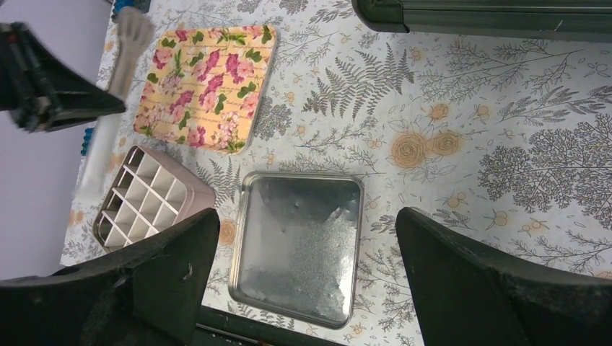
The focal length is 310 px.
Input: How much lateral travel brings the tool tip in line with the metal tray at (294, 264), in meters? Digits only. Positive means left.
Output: +0.019
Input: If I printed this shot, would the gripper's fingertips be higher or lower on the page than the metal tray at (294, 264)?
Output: higher
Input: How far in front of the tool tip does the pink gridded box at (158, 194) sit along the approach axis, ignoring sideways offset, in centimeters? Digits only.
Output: 20.8
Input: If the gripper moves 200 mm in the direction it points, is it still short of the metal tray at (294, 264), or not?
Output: no
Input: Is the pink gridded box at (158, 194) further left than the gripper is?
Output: yes
